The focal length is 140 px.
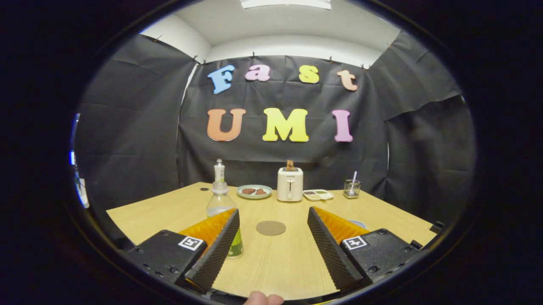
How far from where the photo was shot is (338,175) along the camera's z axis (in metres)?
0.934

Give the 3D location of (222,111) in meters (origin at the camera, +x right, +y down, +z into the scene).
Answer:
(-0.414, -0.397, 0.962)

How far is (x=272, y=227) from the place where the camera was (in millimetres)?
367

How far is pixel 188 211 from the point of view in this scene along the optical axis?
0.398m

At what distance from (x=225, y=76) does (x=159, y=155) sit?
3.053 feet

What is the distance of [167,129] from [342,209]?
119.8cm

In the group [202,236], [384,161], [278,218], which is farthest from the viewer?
[384,161]

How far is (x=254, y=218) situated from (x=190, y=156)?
0.803 m

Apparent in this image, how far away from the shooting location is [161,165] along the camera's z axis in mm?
693

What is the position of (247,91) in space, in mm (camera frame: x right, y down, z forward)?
(-225, -595, 974)

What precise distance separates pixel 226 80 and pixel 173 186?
109.3cm

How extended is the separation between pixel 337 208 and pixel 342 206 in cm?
3.2

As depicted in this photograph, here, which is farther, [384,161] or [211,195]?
[384,161]

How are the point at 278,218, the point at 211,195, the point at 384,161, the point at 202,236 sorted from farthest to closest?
the point at 384,161, the point at 211,195, the point at 278,218, the point at 202,236

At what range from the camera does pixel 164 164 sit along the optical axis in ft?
2.376

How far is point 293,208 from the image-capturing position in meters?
0.538

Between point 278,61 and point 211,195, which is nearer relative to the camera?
point 211,195

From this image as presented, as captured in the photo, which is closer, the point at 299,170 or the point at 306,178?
the point at 299,170

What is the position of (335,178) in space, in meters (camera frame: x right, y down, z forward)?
(0.449, 0.198, 0.934)

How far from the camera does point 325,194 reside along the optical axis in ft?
2.194

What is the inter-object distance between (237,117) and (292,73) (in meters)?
0.649

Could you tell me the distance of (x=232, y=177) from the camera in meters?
0.929

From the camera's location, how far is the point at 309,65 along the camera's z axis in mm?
957
